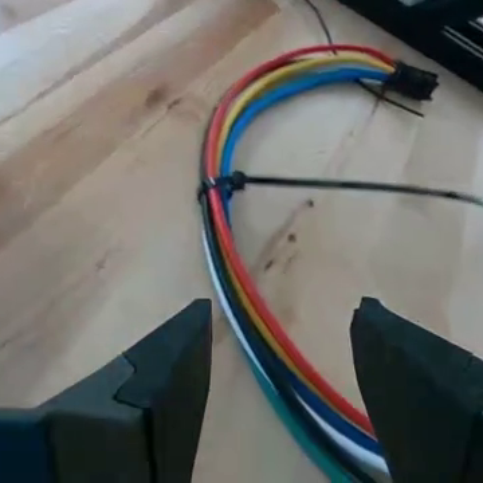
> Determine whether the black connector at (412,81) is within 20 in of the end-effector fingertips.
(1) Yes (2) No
1
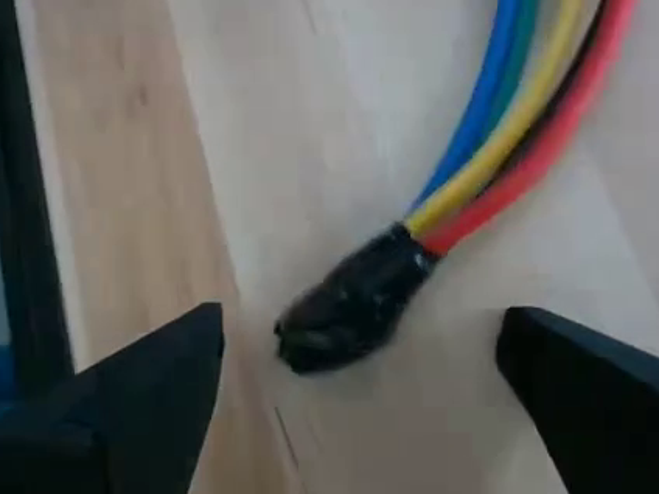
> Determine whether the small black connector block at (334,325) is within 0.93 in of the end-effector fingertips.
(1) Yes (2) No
1
